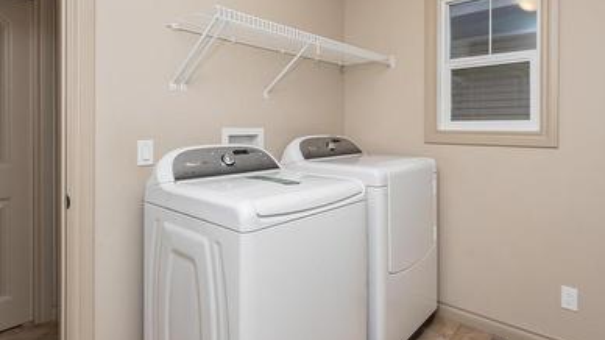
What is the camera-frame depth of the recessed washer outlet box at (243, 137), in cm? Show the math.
Edge pixels: (221, 136), (264, 137)
Actual span parallel to the image plane ≈ 24.6 cm
Span in the image = √((264 - 221)² + (137 - 136)²) = 43 px
Focal length ≈ 380 px
Distance = focal length × actual span / span in the image = 380 × 24.6 / 43 = 217.4 cm
